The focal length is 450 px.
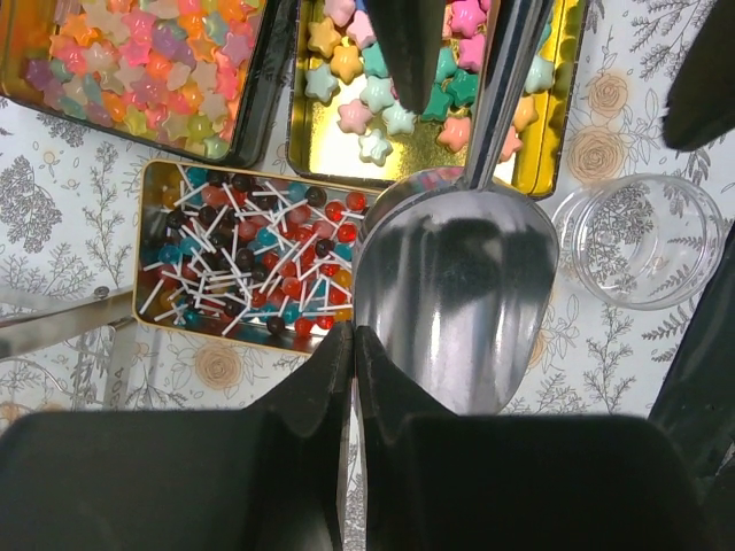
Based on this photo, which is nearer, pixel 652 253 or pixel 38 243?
pixel 652 253

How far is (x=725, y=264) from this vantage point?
323mm

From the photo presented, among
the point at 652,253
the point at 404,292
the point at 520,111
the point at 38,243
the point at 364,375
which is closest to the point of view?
the point at 364,375

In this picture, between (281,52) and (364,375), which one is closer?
(364,375)

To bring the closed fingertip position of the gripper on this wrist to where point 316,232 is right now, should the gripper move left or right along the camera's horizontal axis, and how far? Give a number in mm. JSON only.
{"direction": "left", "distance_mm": 29}

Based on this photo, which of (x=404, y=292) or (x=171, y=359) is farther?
(x=171, y=359)

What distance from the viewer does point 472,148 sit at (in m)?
0.107

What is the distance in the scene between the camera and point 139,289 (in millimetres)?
314

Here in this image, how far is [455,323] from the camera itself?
0.133m

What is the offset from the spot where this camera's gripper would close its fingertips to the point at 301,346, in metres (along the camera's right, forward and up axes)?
(-0.039, 0.170, -0.029)

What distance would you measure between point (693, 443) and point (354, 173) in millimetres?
332

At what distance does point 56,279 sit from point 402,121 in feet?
0.992

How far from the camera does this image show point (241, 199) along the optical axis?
1.085 feet

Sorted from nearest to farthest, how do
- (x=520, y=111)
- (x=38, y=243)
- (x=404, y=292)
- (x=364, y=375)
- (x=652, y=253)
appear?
(x=364, y=375)
(x=404, y=292)
(x=520, y=111)
(x=652, y=253)
(x=38, y=243)

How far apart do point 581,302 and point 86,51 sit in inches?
15.83

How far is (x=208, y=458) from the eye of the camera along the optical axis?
3.2cm

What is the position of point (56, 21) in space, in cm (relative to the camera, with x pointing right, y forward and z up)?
(-21.7, 32.0, 18.6)

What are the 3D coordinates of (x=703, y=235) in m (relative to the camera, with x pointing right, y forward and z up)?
(0.246, 0.317, 0.031)

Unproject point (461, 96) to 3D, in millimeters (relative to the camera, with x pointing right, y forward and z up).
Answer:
(68, 297, 121)

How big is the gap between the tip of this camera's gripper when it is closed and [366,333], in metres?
0.018

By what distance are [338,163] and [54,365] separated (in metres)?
0.293

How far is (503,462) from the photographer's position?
0.104ft

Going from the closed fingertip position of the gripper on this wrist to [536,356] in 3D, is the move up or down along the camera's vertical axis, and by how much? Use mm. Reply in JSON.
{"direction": "down", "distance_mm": 41}

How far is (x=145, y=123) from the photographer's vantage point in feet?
1.071

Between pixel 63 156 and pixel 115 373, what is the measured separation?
17.6 centimetres

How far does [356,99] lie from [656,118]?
0.683 feet

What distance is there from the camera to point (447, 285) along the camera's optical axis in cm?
12.8
